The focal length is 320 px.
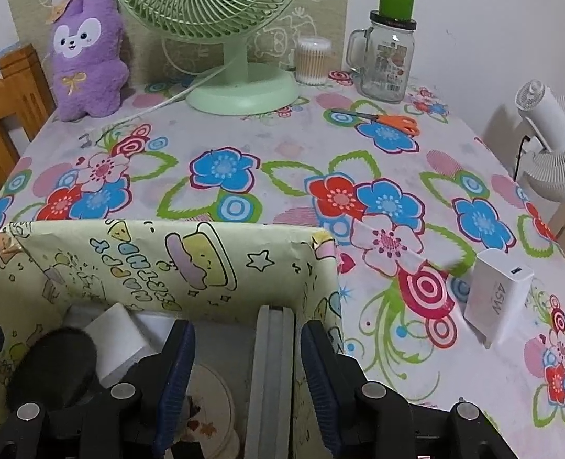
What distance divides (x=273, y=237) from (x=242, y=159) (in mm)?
218

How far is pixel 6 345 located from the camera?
0.130 m

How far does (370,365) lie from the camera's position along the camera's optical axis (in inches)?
7.93

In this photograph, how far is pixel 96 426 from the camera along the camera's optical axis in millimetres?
55

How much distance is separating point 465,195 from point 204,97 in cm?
36.4

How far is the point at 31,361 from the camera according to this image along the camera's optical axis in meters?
0.141

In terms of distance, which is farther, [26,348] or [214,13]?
[214,13]

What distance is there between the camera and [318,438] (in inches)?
3.78

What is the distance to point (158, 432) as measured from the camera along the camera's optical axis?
0.208 ft

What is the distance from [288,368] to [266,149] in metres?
0.268

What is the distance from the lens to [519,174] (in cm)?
61.7

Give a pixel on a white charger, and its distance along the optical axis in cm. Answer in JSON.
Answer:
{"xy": [498, 298], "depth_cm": 18.8}

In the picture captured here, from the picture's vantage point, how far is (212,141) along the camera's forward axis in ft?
1.219

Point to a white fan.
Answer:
[564,146]

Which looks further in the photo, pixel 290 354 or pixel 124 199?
pixel 124 199

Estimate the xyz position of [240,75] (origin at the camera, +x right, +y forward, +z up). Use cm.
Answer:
(-5.7, 43.3, 22.7)

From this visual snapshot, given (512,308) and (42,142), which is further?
(42,142)

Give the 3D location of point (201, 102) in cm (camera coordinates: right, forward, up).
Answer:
(-11.0, 42.3, 18.1)

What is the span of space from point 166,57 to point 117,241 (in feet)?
1.539

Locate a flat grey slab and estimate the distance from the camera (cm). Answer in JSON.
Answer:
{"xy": [268, 413], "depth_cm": 13.4}
